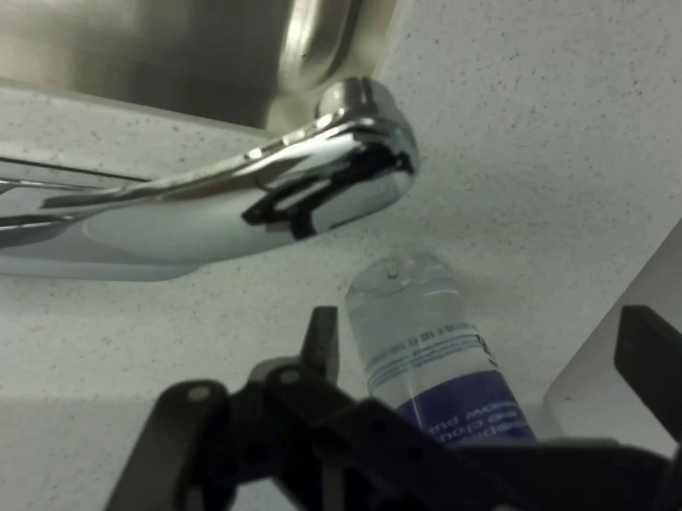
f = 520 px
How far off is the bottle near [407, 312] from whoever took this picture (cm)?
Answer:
32.1 centimetres
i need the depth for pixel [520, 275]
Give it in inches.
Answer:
14.4 inches
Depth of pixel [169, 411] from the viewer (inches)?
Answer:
4.1 inches
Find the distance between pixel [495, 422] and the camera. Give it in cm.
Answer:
26.2 centimetres
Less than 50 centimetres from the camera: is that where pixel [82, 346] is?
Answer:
yes
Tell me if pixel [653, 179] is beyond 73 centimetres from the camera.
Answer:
no
